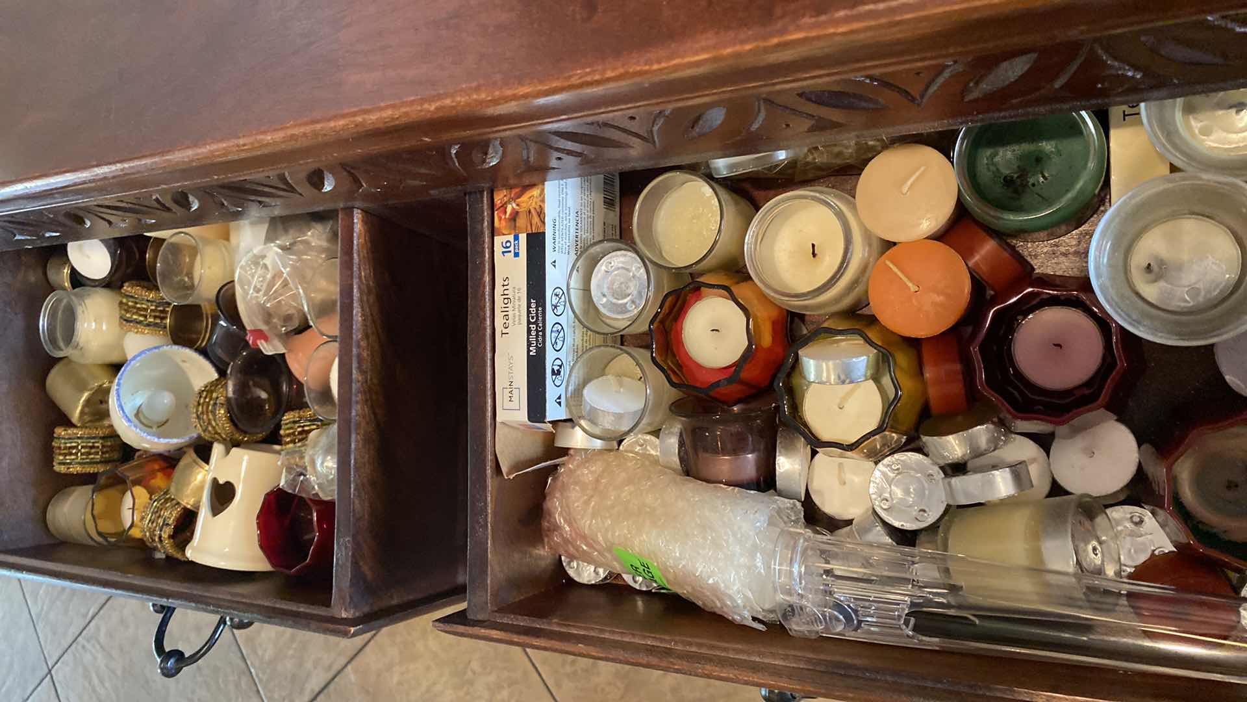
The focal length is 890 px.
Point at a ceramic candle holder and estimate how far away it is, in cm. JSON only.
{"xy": [1007, 367], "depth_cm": 43.2}
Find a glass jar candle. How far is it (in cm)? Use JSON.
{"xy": [812, 251], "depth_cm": 46.1}
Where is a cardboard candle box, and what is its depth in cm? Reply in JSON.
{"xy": [541, 290], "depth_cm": 49.3}
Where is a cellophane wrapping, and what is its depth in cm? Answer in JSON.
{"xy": [671, 528], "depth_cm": 47.5}
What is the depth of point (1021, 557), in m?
0.438
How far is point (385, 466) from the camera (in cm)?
53.9
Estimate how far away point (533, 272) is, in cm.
49.2
